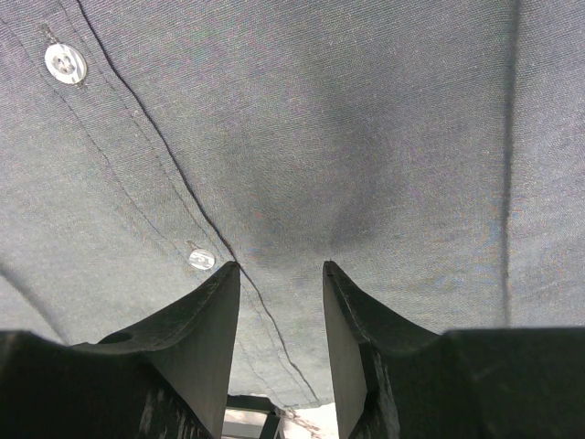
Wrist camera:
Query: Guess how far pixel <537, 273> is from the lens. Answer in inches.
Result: About 5.7 in.
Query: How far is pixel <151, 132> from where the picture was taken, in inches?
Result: About 5.0 in.
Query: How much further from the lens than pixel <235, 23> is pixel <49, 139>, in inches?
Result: About 1.4 in.
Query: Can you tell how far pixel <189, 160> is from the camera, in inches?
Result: About 5.2 in.
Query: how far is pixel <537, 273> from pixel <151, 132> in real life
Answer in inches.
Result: About 6.3 in.
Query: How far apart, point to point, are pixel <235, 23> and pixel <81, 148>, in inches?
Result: About 3.1 in.
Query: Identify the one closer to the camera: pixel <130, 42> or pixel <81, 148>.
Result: Pixel <130, 42>.
